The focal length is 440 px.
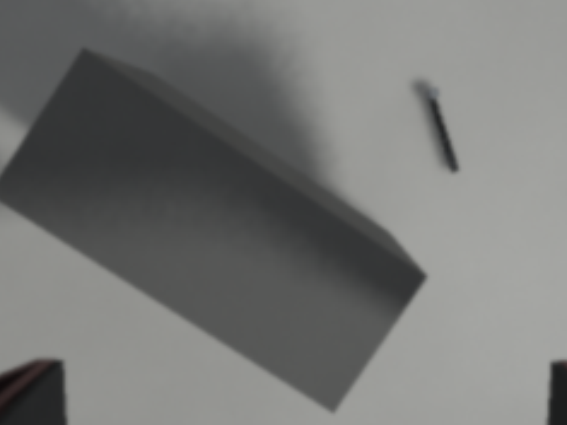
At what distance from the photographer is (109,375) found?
143 mm

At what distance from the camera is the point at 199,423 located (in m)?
0.144

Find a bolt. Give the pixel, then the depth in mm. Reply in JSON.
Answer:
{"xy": [449, 155], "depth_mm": 122}

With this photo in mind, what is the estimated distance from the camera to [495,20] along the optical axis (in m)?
0.116

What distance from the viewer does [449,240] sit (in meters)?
0.130

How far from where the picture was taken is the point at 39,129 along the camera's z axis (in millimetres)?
89

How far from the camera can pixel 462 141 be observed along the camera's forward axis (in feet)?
0.407

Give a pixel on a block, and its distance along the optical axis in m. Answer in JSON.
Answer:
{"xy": [211, 225], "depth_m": 0.091}
